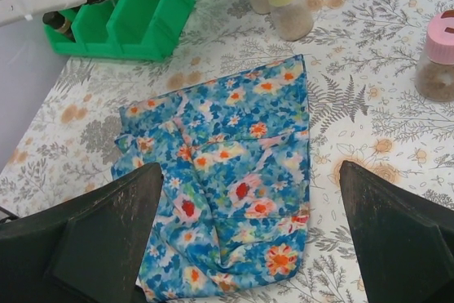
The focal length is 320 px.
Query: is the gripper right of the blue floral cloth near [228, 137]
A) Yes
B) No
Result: A)
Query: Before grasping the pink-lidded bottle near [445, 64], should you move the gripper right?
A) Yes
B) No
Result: A)
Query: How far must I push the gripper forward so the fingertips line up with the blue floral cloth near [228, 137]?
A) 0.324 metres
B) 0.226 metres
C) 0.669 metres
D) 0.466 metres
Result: B)
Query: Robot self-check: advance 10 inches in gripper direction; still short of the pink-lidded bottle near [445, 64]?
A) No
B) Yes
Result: A)
